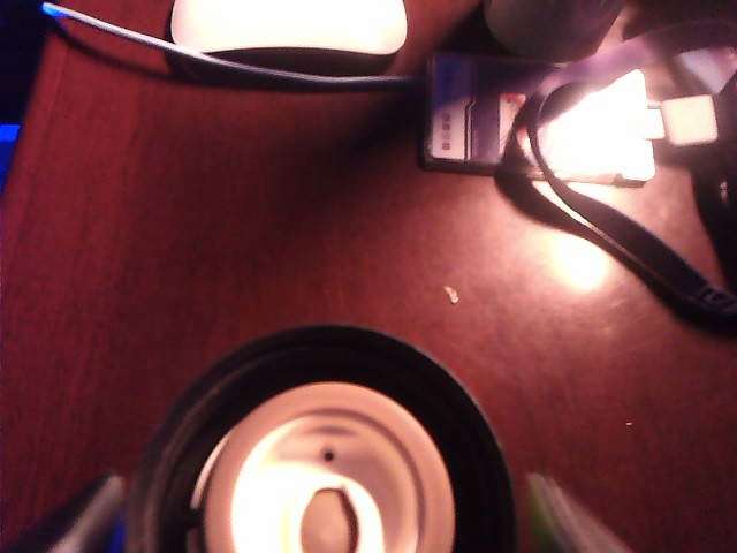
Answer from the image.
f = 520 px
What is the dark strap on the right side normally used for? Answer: Wearing a badge around the neck
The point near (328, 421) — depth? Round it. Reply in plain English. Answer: The point near (328, 421) lies at roughly 9cm from the camera.
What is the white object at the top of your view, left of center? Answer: A computer mouse
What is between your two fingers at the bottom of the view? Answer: A round black-rimmed object with a pale center
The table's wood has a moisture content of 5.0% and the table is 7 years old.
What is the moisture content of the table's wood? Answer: 5.0%
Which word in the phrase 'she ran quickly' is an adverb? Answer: The adverb is 'quickly'.
